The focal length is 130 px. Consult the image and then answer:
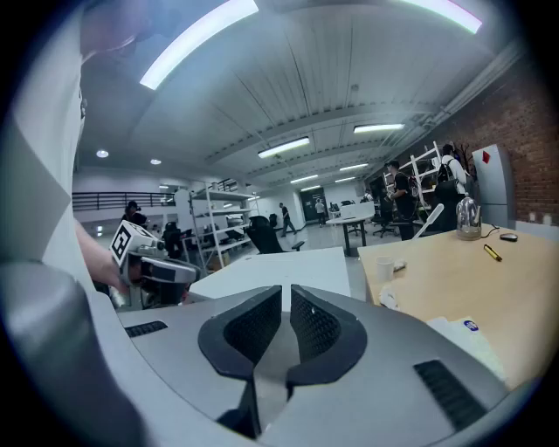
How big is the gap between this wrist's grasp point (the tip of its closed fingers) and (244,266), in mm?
789

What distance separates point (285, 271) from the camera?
62.7 centimetres

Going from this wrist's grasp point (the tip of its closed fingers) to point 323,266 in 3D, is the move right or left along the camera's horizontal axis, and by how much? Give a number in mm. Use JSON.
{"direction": "right", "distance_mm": 187}

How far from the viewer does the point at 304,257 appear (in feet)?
2.542

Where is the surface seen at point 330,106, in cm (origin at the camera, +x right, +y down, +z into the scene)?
(83.9, -217.8, 191.9)

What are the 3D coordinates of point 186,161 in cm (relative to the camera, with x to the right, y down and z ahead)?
(-247.8, -154.3, 267.8)

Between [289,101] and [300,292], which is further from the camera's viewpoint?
[289,101]

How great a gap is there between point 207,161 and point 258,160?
4.866 feet

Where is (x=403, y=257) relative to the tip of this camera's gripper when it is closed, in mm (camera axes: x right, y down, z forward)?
(502, 96, 332)

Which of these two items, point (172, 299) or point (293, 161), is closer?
point (172, 299)

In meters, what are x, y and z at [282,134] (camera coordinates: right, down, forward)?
(-0.068, -2.006, 2.695)

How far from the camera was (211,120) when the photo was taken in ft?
5.774

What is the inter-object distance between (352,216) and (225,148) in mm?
3166

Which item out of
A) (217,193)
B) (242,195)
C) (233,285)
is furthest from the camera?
(242,195)

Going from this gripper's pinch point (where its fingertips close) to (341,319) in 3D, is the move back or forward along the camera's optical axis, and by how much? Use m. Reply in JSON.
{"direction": "back", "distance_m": 0.048}

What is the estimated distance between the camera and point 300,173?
5.080m

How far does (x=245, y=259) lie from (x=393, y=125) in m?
3.588

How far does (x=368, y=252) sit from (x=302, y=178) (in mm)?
4799

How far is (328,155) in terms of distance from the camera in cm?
386.2

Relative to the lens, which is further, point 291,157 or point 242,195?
point 291,157

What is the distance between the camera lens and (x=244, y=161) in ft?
11.903

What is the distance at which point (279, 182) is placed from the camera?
5083 millimetres

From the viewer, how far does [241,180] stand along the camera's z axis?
444.2 cm

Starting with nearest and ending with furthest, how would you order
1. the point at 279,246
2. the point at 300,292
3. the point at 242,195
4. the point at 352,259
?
the point at 300,292
the point at 279,246
the point at 352,259
the point at 242,195

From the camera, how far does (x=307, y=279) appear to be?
50.8cm

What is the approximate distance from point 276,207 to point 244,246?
6.432ft

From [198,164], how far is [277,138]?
2.213 meters
